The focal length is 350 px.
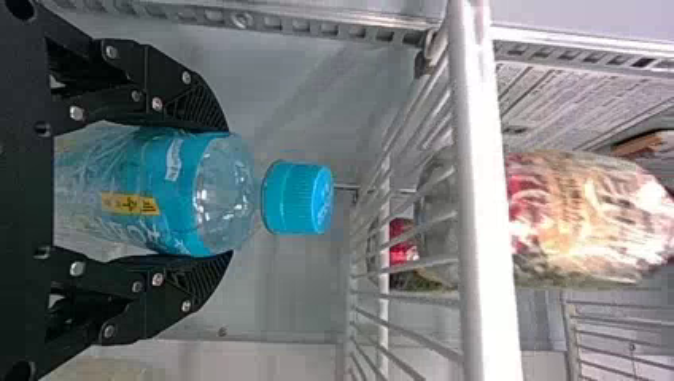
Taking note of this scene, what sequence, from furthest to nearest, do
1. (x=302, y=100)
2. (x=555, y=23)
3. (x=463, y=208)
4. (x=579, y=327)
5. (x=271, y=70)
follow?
(x=579, y=327), (x=302, y=100), (x=271, y=70), (x=555, y=23), (x=463, y=208)

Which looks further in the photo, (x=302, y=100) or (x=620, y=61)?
(x=302, y=100)

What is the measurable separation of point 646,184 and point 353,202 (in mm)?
320

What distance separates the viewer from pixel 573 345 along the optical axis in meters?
0.420

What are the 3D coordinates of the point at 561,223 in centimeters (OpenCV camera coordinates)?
(8.6, 1.3, 13.4)

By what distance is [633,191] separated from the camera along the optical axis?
14.1 centimetres

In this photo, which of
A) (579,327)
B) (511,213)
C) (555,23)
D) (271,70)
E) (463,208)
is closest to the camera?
(463,208)

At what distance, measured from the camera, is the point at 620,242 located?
0.137 m

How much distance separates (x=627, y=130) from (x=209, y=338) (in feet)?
1.504

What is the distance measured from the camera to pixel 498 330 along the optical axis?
3.67 inches

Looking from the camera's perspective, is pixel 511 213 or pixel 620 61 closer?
pixel 511 213

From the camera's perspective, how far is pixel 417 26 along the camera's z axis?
16.7cm

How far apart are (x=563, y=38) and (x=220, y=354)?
428 mm

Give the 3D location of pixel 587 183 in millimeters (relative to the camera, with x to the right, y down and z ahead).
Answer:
(100, -2, 139)

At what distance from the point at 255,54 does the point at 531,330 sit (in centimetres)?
47.8

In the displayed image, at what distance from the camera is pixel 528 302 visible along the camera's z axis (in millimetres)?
465

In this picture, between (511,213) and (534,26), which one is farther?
(534,26)

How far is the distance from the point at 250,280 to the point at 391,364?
20.0 centimetres

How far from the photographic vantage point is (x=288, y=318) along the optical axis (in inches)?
16.89

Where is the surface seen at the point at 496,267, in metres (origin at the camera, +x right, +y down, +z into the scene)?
(0.044, 0.022, 0.098)

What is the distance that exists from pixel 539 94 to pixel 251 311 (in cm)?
38.2

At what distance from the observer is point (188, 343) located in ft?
1.294

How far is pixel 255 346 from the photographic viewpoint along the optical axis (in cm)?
39.9
